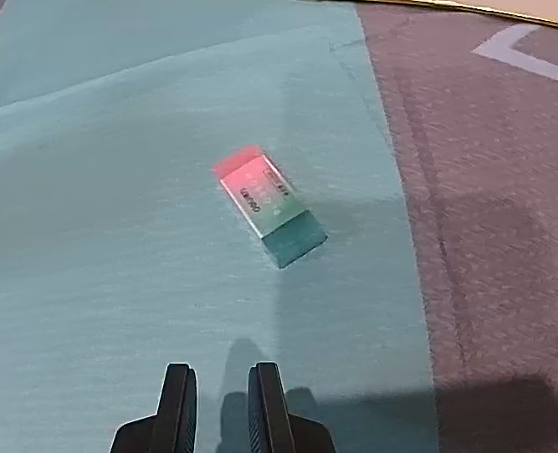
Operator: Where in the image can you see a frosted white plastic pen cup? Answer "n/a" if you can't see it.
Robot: n/a
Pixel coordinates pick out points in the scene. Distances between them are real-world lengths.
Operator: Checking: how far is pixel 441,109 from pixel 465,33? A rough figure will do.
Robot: 0.05 m
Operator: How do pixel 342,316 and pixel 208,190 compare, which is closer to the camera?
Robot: pixel 342,316
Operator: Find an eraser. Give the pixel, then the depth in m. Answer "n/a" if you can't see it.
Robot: 270,206, 0.18 m
